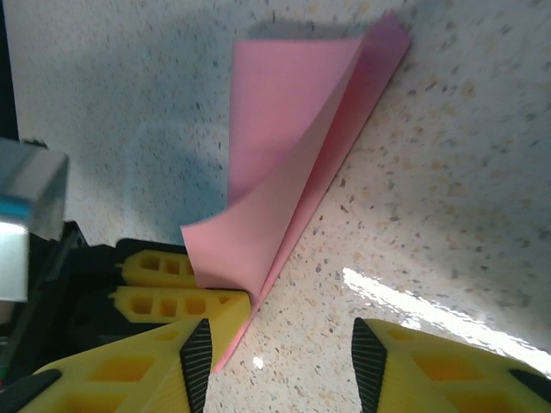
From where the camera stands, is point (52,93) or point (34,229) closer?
point (34,229)

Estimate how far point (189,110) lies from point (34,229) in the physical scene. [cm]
~11.5 centimetres

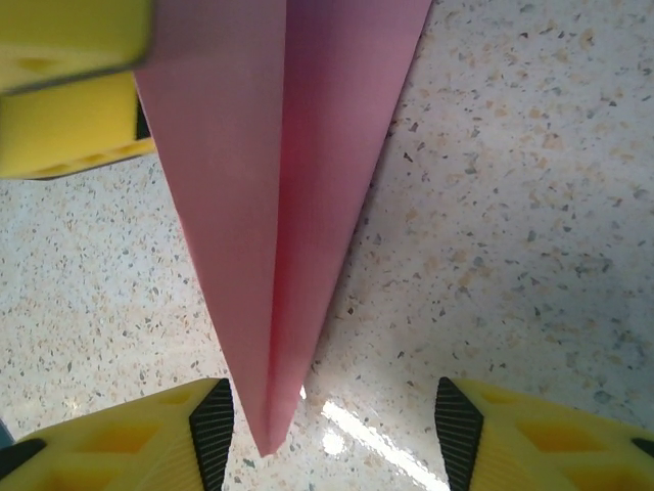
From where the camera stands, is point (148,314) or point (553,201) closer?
point (553,201)

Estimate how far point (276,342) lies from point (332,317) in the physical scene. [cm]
~2.4 centimetres

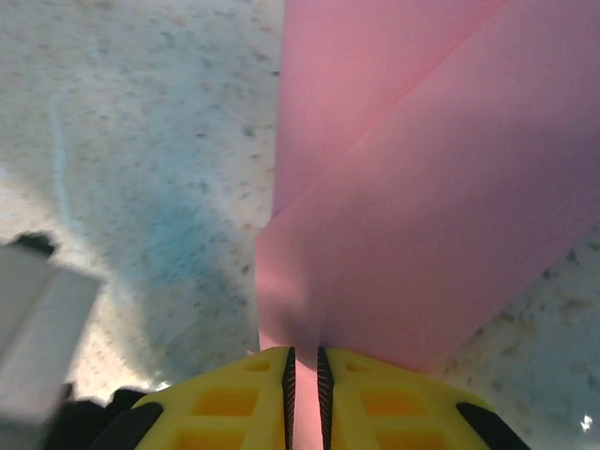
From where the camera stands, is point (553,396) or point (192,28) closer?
point (553,396)

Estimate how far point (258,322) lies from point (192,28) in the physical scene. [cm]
~9.0 centimetres

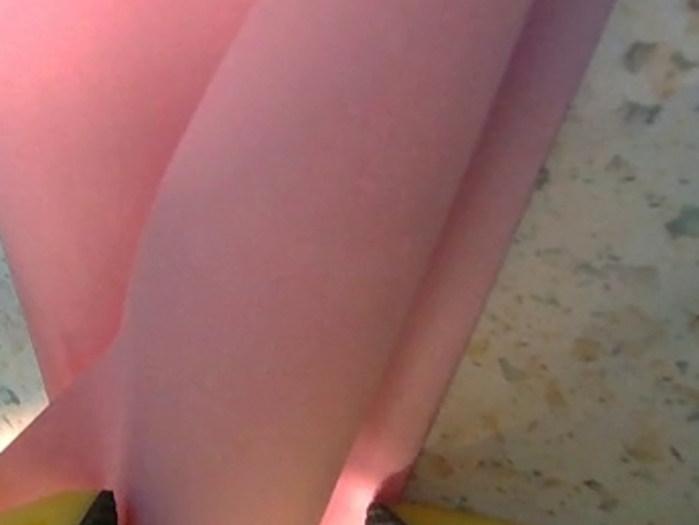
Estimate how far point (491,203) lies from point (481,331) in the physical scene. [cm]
~1.4 centimetres

